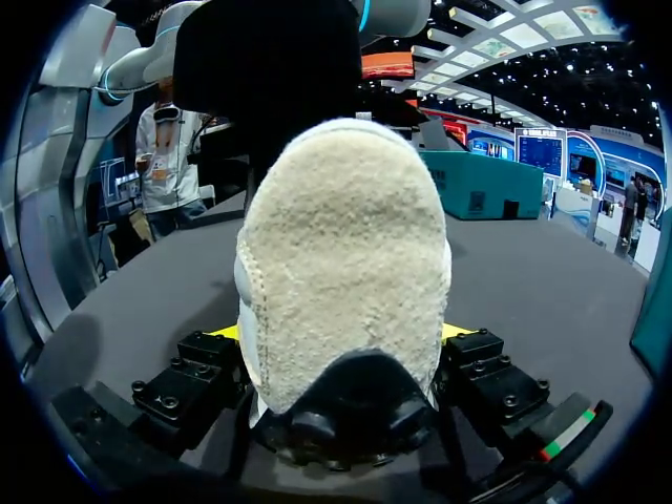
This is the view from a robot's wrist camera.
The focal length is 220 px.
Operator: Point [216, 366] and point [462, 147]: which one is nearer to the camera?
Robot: point [216, 366]
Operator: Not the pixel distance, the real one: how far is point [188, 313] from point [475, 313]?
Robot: roughly 25.1 cm
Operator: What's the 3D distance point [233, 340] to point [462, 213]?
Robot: roughly 45.2 cm
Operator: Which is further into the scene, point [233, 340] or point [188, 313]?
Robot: point [188, 313]
